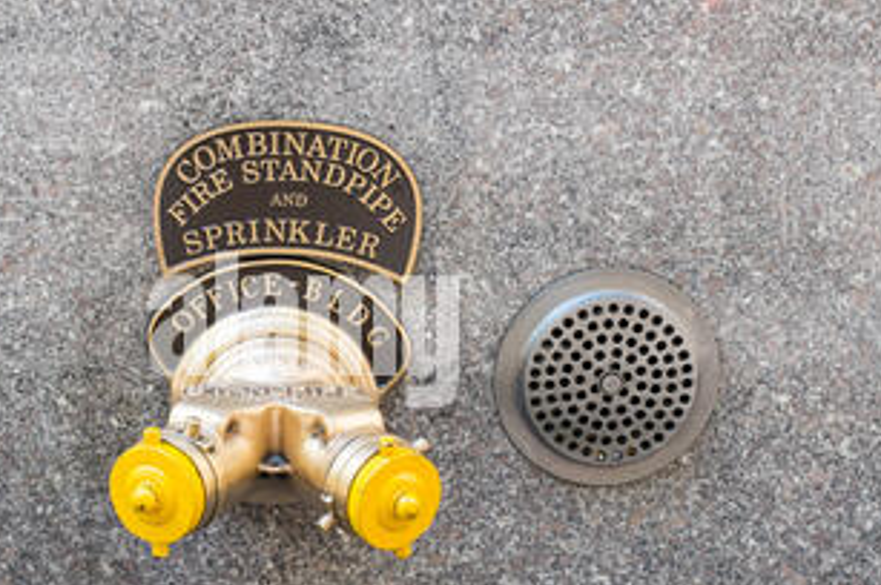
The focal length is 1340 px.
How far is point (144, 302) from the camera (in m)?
1.383
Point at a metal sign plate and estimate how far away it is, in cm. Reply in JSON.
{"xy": [288, 199], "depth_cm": 137.5}
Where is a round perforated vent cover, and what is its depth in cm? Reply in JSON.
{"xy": [606, 377], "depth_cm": 136.7}
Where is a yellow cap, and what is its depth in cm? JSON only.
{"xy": [159, 491], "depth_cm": 107.7}
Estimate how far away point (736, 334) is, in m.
1.373
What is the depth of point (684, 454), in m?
1.390
